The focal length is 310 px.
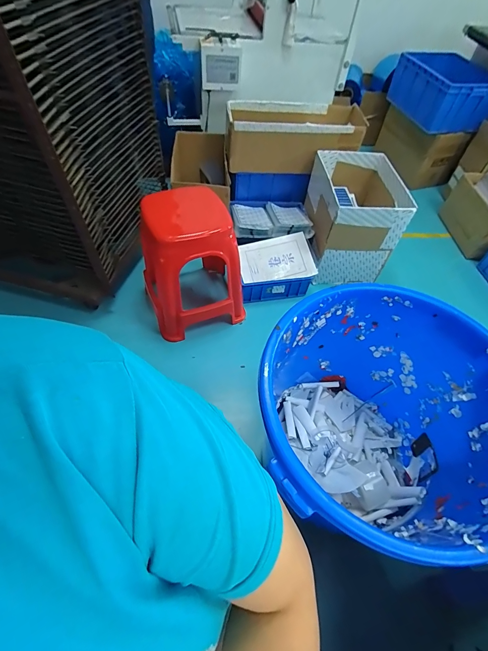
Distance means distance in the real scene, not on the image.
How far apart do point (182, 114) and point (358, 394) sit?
158.4 cm

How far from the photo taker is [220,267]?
1.592m

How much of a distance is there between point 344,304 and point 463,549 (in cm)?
51.2

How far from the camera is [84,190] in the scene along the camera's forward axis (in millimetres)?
1034

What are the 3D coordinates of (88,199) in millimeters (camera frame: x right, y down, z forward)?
(-506, -405, 1059)

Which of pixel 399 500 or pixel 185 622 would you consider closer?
pixel 185 622

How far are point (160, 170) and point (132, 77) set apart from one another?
0.365 meters

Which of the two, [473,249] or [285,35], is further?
[473,249]

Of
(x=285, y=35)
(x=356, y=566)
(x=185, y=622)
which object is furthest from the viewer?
(x=285, y=35)

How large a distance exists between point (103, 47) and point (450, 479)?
4.947ft

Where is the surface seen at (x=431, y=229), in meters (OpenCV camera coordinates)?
(1.083, -0.545, 1.826)

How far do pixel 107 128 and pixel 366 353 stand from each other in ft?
3.625

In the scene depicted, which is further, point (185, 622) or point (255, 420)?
point (255, 420)

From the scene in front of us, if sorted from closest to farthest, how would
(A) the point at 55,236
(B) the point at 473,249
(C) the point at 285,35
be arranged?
(A) the point at 55,236, (C) the point at 285,35, (B) the point at 473,249

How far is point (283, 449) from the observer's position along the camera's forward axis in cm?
51.8

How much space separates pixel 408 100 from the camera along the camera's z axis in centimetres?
177.6

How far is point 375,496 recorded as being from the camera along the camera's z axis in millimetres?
830

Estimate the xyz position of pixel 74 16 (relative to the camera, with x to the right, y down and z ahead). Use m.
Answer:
(-0.425, -0.772, 0.853)

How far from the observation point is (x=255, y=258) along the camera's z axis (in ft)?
4.685

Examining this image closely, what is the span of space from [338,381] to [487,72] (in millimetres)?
1716

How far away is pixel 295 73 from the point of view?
1.511 meters

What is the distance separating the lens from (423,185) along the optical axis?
197.6 cm

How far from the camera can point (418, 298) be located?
28.94 inches
